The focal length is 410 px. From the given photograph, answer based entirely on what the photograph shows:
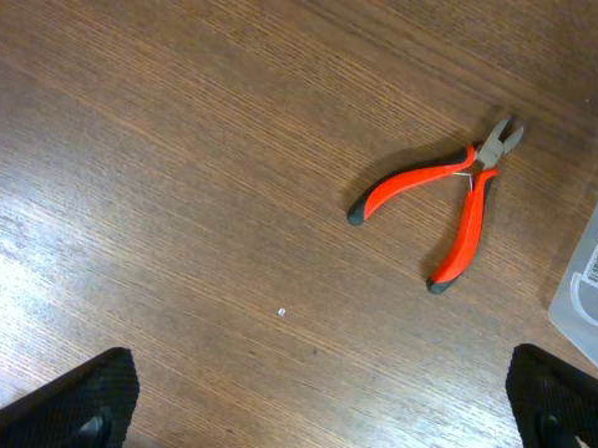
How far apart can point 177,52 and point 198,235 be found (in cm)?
10.8

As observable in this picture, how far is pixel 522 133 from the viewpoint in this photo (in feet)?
0.754

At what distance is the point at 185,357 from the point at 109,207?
0.356 feet

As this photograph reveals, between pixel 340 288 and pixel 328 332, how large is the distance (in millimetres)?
31

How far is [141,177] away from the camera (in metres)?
0.252

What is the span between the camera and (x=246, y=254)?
25.6 cm

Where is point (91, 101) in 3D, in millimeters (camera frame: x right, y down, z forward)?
(-122, -73, 247)

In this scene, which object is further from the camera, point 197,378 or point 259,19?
point 197,378

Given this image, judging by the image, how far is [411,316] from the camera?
255 millimetres

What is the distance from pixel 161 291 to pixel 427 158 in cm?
18.6

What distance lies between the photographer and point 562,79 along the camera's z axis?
223 mm

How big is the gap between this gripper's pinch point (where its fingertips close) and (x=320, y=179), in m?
0.161

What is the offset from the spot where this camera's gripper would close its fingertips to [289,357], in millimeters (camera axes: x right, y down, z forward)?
(-11, 54, 172)

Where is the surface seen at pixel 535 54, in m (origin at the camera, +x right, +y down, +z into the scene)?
(0.136, -0.098, 0.222)

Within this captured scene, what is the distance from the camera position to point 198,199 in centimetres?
25.2

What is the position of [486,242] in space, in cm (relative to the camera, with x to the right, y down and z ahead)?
(11.6, 1.1, 24.3)

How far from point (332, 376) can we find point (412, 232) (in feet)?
0.360

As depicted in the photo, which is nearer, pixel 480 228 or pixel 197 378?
pixel 480 228

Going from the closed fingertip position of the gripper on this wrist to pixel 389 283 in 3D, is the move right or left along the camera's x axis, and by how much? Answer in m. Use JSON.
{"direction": "right", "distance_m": 0.052}

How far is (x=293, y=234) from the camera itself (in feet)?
0.826

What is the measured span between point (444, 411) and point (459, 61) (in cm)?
22.4

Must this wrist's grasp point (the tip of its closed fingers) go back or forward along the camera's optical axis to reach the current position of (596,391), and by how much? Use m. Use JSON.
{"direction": "back", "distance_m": 0.029}

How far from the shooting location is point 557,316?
0.242 m

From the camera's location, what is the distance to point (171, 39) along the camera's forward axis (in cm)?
23.7

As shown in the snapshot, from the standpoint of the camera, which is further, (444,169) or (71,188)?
(71,188)
